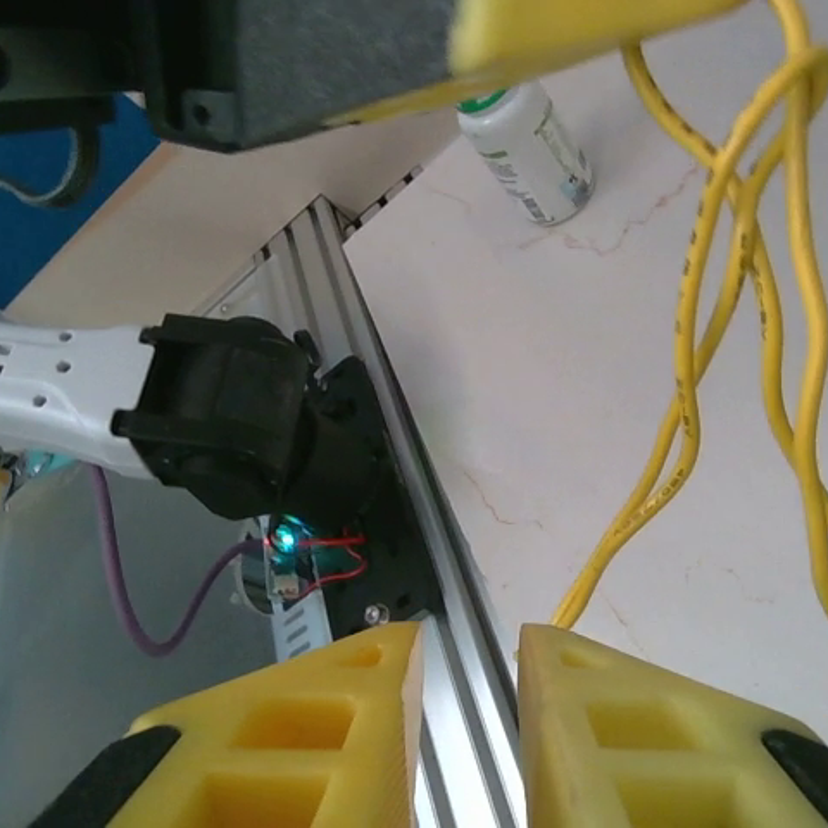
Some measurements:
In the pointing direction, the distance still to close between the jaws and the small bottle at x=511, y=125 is 32.4 centimeters.
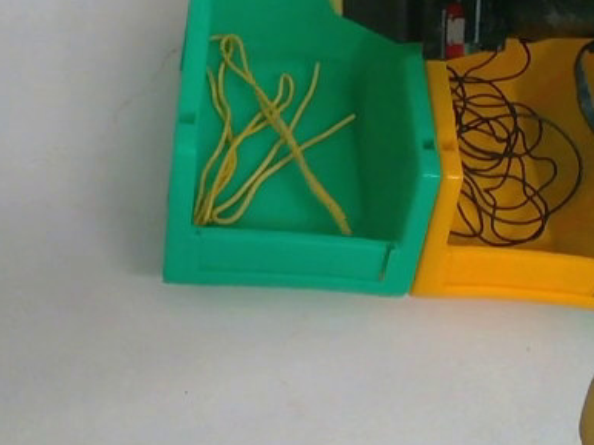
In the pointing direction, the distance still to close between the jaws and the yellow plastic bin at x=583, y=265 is 19.1 centimeters.
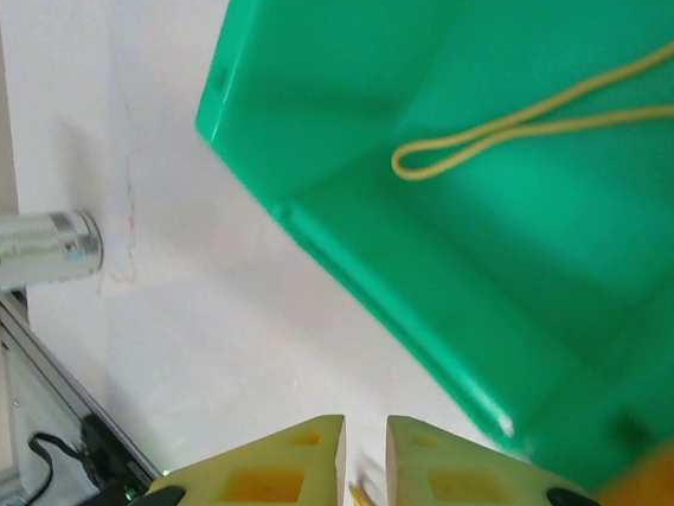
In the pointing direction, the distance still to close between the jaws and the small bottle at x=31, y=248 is 20.7 centimeters.
